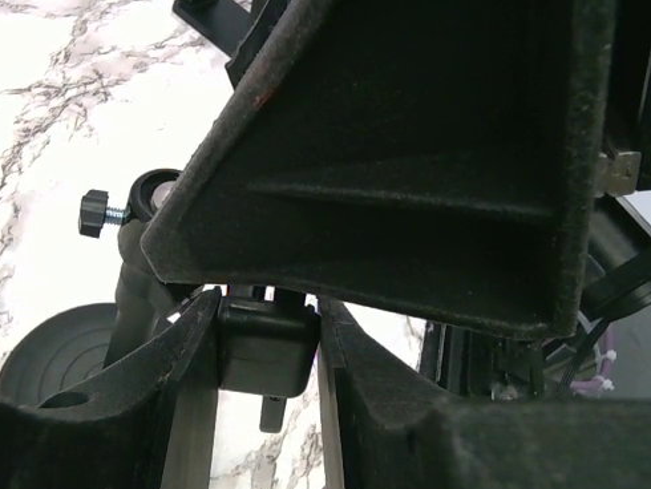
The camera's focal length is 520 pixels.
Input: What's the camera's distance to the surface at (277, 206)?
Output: 9.0 cm
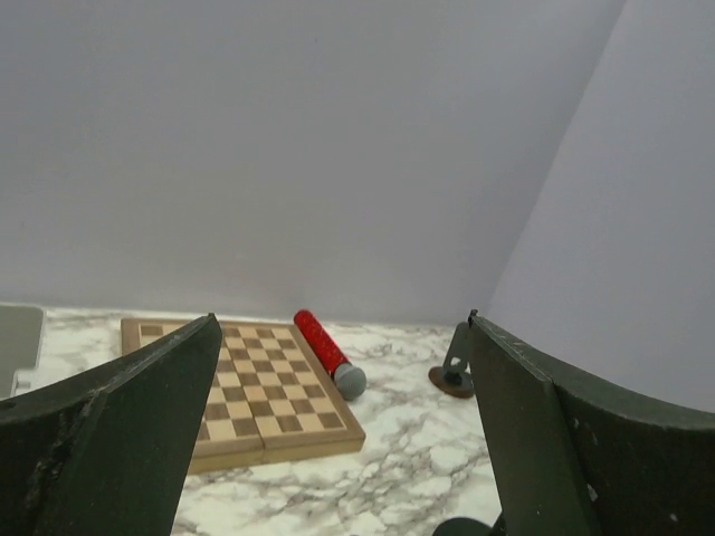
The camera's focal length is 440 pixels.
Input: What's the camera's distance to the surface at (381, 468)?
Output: 57.1 cm
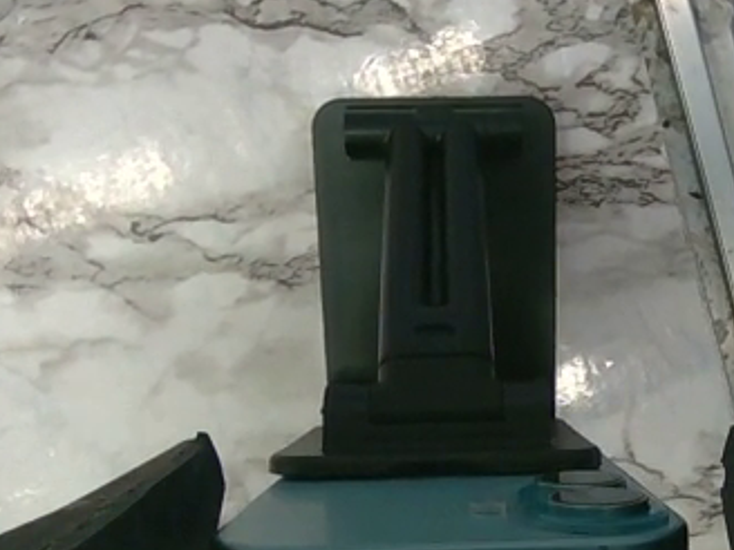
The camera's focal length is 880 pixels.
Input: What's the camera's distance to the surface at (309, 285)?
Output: 27.6 cm
